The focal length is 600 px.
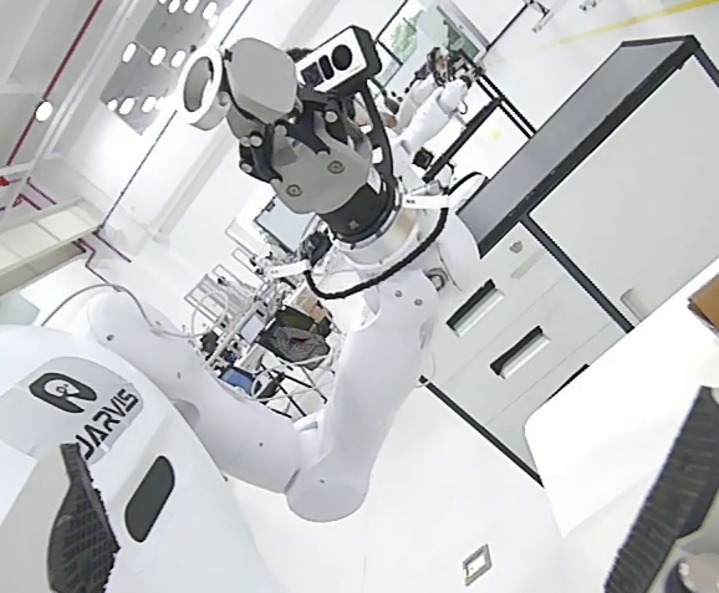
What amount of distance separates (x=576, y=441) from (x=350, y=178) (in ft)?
1.702

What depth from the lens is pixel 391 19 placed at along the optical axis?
516.8 cm

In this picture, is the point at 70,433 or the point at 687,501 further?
the point at 70,433

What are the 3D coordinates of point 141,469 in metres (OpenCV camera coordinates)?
(-0.132, 0.102, 0.345)

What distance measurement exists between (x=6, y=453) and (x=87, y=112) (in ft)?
20.741

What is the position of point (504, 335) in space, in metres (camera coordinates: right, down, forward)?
(0.271, 0.080, 1.184)

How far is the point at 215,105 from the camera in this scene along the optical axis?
40.2 cm

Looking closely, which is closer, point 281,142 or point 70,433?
point 70,433

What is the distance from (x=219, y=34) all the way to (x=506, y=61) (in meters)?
2.482

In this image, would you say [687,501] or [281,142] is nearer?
[687,501]

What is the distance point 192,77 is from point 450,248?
0.233m

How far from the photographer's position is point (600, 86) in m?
1.164

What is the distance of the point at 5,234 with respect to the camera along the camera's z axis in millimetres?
5590

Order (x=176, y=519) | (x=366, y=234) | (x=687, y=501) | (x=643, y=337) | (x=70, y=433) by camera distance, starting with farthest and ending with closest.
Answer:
(x=643, y=337) > (x=366, y=234) > (x=176, y=519) > (x=70, y=433) > (x=687, y=501)

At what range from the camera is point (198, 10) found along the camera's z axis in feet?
18.556

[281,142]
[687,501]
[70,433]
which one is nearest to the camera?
[687,501]

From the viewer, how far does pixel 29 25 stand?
4.999 metres

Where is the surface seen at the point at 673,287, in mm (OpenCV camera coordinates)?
(584, -18, 1119)

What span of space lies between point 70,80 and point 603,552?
6.240 meters

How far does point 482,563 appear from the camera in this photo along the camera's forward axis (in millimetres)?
1898

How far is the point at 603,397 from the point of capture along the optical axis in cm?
80.2

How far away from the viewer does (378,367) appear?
53.6 cm

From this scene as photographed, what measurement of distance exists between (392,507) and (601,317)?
1.860m
